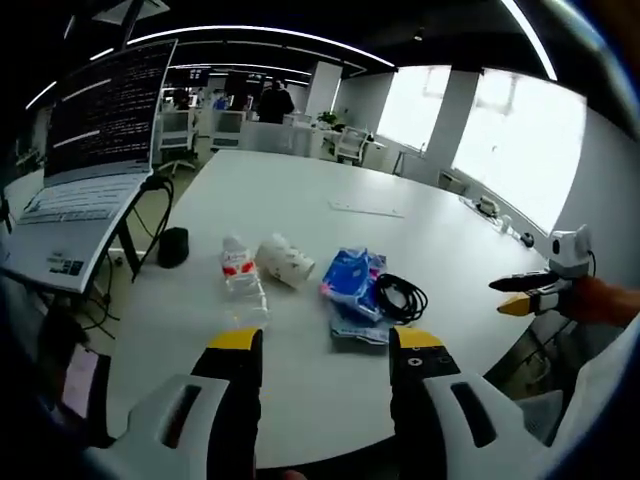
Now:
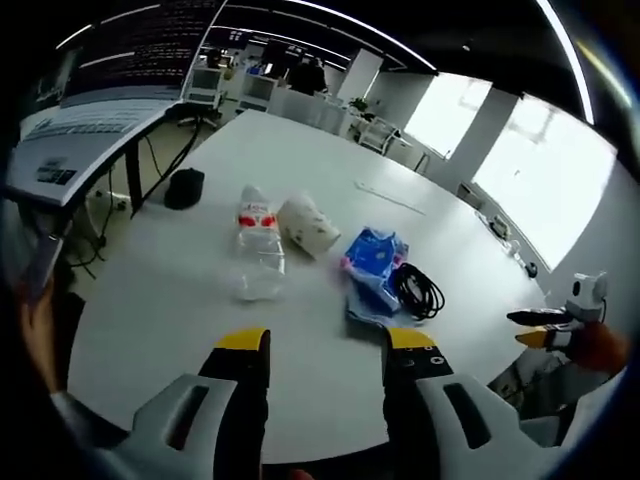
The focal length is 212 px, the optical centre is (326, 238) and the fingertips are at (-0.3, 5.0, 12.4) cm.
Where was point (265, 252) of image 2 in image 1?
[249, 295]
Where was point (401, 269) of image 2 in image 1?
[379, 280]
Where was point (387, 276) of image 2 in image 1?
[362, 292]
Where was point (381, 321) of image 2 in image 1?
[362, 333]
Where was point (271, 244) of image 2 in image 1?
[253, 286]
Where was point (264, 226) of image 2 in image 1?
[244, 272]
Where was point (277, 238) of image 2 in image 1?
[257, 280]
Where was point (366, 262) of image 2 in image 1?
[343, 283]
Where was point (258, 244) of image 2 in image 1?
[242, 288]
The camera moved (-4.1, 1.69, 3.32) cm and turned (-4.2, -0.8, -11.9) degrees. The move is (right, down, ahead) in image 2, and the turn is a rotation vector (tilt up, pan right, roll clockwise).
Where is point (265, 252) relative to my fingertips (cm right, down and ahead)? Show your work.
Same point in image 1: (249, 295)
Lens distortion: too large to triangulate
Estimated depth ≈ 23.2 cm
Right of the camera ≈ -6.9 cm
Down from the camera ≈ 1.6 cm
Offset = (right, down, depth) - fingertips = (-6.9, 1.6, 23.2) - (-0.3, 5.0, 12.4) = (-6.6, -3.4, 10.8) cm
Would the fingertips close on that exact spot? no
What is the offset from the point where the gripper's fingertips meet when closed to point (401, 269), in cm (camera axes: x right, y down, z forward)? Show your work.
Same point in image 1: (379, 280)
Lens distortion: too large to triangulate
Estimated depth ≈ 32.5 cm
Right of the camera ≈ 12.2 cm
Down from the camera ≈ 5.1 cm
Offset = (right, down, depth) - fingertips = (12.2, 5.1, 32.5) - (-0.3, 5.0, 12.4) = (12.5, 0.1, 20.1) cm
Would the fingertips close on that exact spot? no
